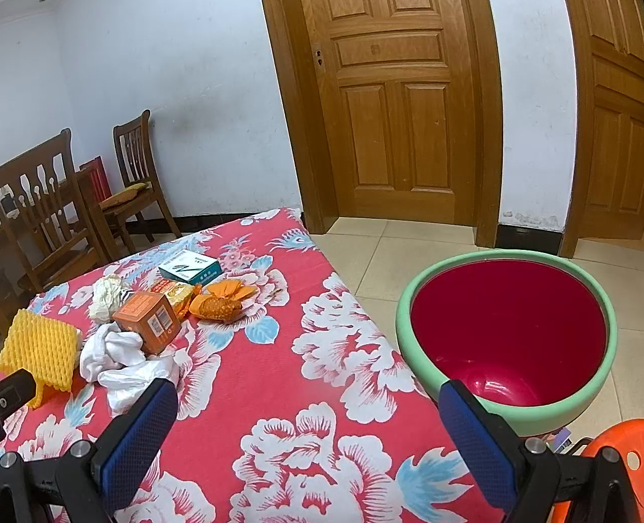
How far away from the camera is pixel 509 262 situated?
0.354 m

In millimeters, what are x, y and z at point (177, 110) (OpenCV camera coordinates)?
(-840, -920, 1544)

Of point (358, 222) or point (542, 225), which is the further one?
point (358, 222)

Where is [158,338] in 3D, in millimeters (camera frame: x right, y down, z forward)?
(-158, 72, 263)

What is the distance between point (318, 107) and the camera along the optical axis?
4.832ft

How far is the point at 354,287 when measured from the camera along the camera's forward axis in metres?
1.239

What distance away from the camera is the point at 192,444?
179 mm

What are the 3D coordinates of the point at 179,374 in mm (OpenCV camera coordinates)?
(-125, 97, 239)

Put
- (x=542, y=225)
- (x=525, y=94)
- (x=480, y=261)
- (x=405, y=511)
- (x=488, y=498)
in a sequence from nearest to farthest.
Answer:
(x=488, y=498), (x=405, y=511), (x=480, y=261), (x=525, y=94), (x=542, y=225)

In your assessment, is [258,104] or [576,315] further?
[258,104]

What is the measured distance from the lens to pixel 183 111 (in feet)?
5.049

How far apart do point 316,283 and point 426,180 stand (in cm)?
137.5

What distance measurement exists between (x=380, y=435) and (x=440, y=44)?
1553 mm

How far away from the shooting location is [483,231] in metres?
1.313

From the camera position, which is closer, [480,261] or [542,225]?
[480,261]

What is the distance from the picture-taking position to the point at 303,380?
0.223 m

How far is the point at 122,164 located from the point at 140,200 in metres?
0.462

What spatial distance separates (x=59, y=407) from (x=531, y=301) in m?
0.585

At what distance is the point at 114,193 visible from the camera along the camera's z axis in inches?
80.08

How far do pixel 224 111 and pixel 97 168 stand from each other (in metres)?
1.224

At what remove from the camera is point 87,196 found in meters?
1.159

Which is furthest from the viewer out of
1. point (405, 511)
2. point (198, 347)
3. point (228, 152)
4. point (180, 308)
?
point (228, 152)

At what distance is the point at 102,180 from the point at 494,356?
2.571 metres
